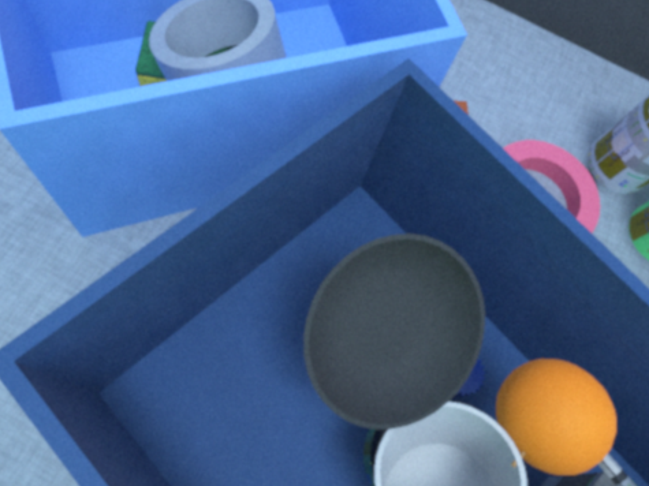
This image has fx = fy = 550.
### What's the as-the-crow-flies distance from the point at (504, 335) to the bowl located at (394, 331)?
Just about 7.2in.

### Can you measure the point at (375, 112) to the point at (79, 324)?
Around 8.8in.

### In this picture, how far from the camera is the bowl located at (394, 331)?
The camera is 13.5in from the bowl located at (394, 331).

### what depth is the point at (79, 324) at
Roughly 11.5in from the viewpoint.

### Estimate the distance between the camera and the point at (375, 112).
Close to 14.7in.

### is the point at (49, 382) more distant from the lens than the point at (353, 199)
No

